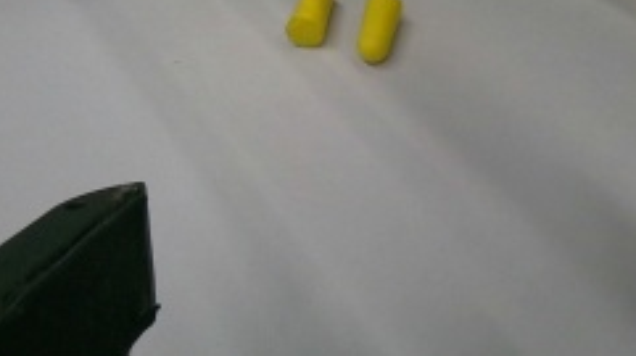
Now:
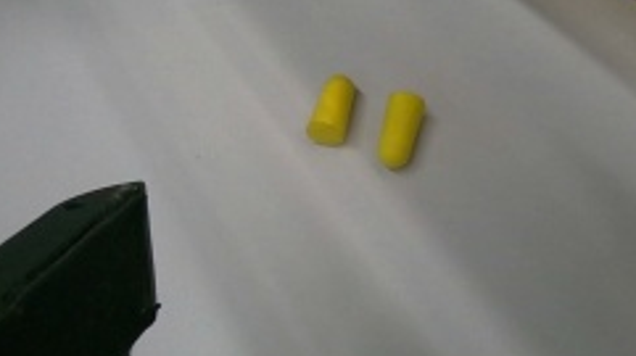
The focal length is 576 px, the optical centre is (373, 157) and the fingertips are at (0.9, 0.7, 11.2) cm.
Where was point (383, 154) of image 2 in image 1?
[363, 48]
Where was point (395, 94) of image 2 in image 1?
out of view
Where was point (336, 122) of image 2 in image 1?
[316, 20]
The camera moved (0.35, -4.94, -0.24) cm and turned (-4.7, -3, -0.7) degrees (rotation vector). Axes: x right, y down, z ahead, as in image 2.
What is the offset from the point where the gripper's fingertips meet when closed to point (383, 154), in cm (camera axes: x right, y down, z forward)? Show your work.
Same point in image 1: (363, 48)
Lens distortion: small
Corrected for the turn = (363, 48) rotated by (4.7, 3, 0.7) degrees = (395, -2)
Parallax in y = -2 - 154 = -156 px
Pixels from centre = -2 - 157 = -159 px
Depth = (focal length * move down - pixels from centre * move ahead) / parallax = (576 * (-4.94) - (-159) * (-0.24)) / (-156) = (-2845.44 - 38.16) / (-156) = -2883.6 / (-156) = 18.5 cm
Right of the camera = (x - centre x) * depth / focal length = (383 - 373) * 18.5 / 576 = 0.3 cm
Down from the camera = (y - centre y) * depth / focal length = (154 - 157) * 18.5 / 576 = -0.1 cm
Offset = (right, down, depth) - fingertips = (0.3, -0.1, 18.5) - (0.9, 0.7, 11.2) = (-0.6, -0.8, 7.3) cm
Between the fingers? no
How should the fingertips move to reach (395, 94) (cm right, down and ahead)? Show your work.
Same point in image 1: out of view, so can't triangulate
Estimated depth ≈ 18.8 cm
Right of the camera = (x - centre x) * depth / focal length = (395 - 373) * 18.8 / 576 = 0.7 cm
Down from the camera = (y - centre y) * depth / focal length = (94 - 157) * 18.8 / 576 = -2.1 cm
Offset = (right, down, depth) - fingertips = (0.7, -2.1, 18.8) - (0.9, 0.7, 11.2) = (-0.2, -2.8, 7.6) cm
Between the fingers? no
